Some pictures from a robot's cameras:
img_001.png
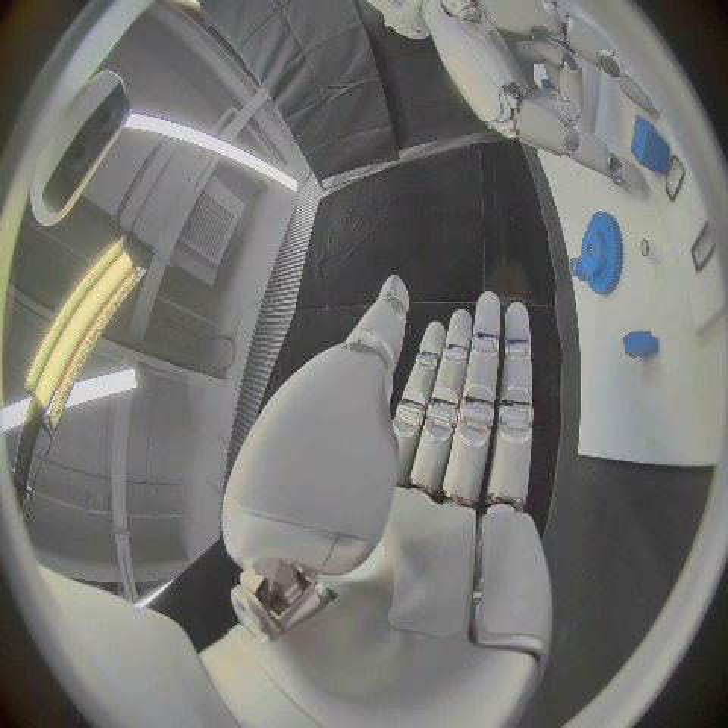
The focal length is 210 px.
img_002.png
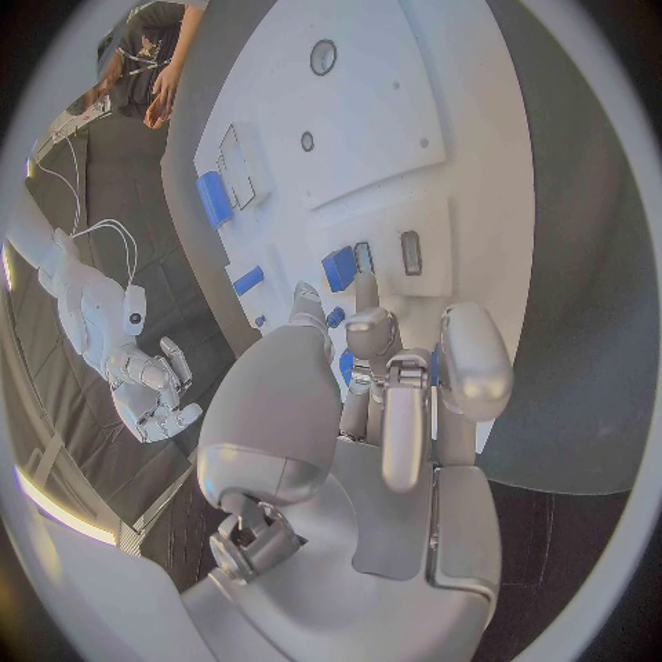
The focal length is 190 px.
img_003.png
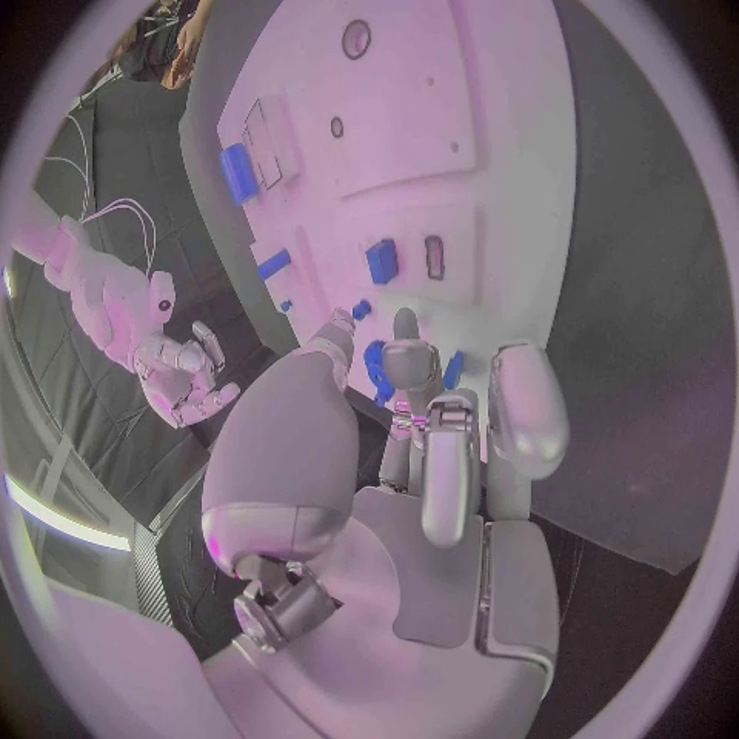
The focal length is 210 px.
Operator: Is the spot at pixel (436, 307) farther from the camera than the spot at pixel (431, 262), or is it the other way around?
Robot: spot at pixel (436, 307)
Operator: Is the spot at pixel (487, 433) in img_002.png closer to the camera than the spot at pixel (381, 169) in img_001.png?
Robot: yes
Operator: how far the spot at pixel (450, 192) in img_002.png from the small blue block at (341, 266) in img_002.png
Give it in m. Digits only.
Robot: 0.08
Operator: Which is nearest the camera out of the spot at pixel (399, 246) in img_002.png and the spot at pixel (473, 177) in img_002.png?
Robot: spot at pixel (473, 177) in img_002.png
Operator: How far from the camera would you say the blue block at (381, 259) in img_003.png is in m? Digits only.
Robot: 0.13
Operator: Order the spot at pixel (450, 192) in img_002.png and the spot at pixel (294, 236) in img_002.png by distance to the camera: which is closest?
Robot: spot at pixel (450, 192) in img_002.png
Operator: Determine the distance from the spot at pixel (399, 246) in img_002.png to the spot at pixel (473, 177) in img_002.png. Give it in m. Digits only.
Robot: 0.06
